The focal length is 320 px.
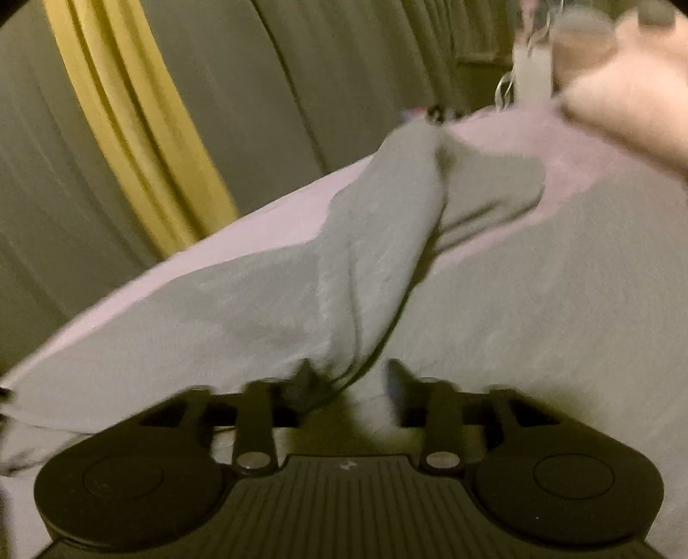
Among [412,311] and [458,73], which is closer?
[412,311]

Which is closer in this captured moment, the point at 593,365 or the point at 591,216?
the point at 593,365

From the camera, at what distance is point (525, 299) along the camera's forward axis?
140mm

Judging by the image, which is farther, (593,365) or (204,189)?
(204,189)

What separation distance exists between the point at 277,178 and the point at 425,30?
74.7cm

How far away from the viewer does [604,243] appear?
15.6 centimetres

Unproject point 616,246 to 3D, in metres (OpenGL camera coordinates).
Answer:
(0.169, 0.033, -0.151)

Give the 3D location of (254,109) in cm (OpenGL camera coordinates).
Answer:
(-28.9, 55.9, -81.0)

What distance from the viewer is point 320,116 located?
35.40 inches

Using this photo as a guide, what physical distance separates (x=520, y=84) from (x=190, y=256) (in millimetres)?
938

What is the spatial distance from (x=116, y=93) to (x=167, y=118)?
0.638 feet

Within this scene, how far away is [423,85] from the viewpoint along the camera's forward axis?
934mm

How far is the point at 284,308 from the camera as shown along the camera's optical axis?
0.563 ft

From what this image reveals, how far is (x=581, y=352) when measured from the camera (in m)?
0.119

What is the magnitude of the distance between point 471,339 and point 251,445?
10.2 centimetres

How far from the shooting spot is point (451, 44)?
85.6cm

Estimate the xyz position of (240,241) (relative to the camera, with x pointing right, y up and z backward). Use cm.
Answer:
(-9.5, 4.8, -26.1)

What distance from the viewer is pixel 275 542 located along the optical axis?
3.8 centimetres

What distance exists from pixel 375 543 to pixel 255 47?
103.3cm

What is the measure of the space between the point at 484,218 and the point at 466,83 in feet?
3.790

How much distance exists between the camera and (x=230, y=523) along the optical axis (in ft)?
0.131

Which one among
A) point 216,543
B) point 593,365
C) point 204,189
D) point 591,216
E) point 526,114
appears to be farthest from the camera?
point 204,189

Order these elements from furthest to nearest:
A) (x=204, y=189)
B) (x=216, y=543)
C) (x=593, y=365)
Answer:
1. (x=204, y=189)
2. (x=593, y=365)
3. (x=216, y=543)
